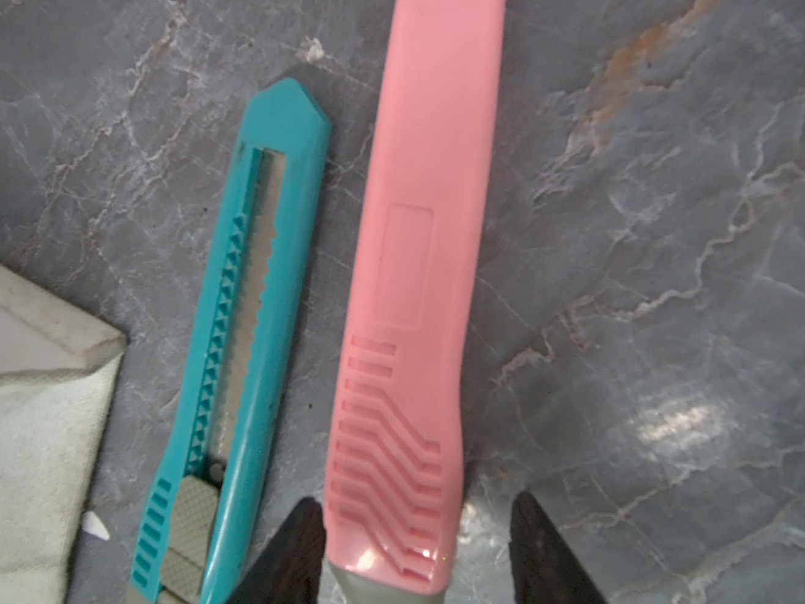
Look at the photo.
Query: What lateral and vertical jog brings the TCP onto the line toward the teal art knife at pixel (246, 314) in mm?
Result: The gripper is lined up with the teal art knife at pixel (246, 314) once it moves 46 mm to the left and 31 mm up.
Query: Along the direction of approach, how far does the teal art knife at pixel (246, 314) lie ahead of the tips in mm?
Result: Counting only the direction the gripper points, the teal art knife at pixel (246, 314) is ahead of the jaw tips by 37 mm.
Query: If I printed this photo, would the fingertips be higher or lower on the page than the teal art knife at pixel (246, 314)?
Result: The fingertips are lower in the photo.
